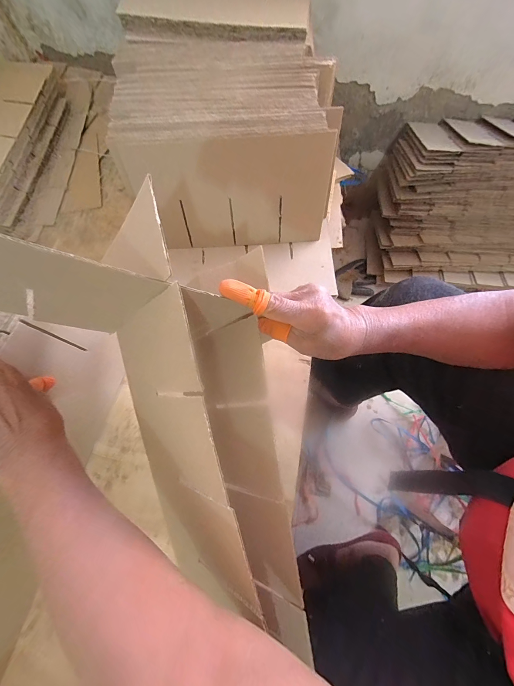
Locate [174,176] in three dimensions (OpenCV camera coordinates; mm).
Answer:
(-126, -254, 437)

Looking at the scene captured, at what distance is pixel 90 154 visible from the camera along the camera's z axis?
620mm

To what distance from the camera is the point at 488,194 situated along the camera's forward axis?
0.70 metres

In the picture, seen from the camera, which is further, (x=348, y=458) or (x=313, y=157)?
(x=348, y=458)

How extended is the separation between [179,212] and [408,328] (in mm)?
403

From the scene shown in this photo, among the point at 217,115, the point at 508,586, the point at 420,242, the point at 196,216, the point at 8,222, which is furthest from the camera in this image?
the point at 420,242

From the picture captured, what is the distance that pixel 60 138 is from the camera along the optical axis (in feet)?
2.04

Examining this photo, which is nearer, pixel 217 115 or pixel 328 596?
pixel 217 115

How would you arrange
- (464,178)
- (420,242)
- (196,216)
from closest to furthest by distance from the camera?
(196,216)
(464,178)
(420,242)

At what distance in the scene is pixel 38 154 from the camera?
591 millimetres

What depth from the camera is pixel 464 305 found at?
0.992ft

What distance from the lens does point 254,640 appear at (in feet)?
0.58

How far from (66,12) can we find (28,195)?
1.261ft

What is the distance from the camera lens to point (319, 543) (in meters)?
0.69

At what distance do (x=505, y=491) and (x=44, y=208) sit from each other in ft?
2.81

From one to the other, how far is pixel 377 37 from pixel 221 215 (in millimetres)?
512

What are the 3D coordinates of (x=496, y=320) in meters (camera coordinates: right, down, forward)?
(0.242, -0.023, 0.289)

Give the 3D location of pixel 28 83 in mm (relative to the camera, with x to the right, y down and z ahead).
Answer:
(-459, -521, 573)

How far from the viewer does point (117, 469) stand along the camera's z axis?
16.98 inches

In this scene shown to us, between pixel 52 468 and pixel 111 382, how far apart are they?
22.0cm

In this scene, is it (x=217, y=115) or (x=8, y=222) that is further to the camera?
(x=8, y=222)

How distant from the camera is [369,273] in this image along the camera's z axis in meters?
0.93

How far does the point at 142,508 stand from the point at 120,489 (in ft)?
0.14
